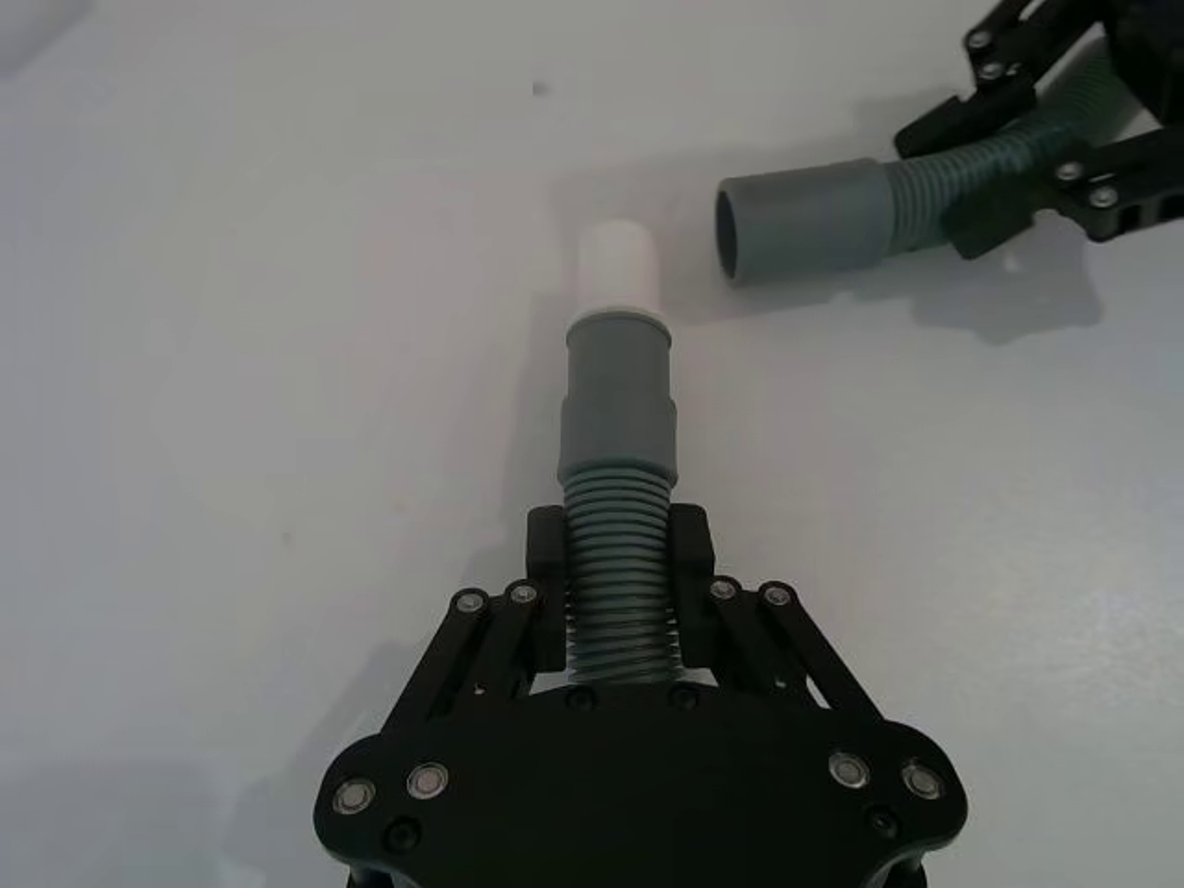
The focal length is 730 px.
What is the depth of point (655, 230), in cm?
18.0
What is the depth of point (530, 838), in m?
0.089
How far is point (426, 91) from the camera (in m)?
0.192
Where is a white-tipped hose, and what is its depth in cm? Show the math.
Position in the image: (616, 398)
Opposite edges: (560, 452), (673, 450)
Apparent span = sqrt((673 - 560)^2 + (452 - 450)^2) = 113 px
Actual span ≈ 2.4 cm
Depth = focal length * actual span / apparent span = 730 * 2.4 / 113 = 15.5 cm
